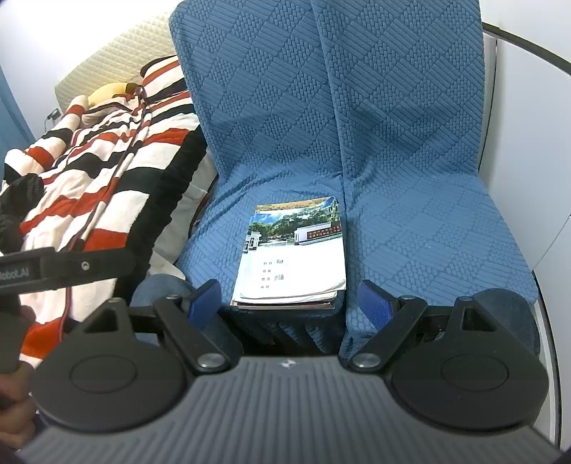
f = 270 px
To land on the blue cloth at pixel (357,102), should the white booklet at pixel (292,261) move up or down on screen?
up
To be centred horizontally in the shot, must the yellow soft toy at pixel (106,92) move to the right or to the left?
right
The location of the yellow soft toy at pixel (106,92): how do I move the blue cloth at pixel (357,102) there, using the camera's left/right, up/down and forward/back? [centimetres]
left 130.0, up 58.5, forward 73.1
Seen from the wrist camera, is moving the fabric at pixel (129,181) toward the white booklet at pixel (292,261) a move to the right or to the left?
right
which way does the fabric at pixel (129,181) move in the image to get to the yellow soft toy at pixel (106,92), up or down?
up
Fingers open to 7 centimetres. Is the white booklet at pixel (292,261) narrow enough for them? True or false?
False.
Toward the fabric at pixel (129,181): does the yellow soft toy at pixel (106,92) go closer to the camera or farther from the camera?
closer
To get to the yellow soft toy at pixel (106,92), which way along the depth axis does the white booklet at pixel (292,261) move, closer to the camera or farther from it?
farther
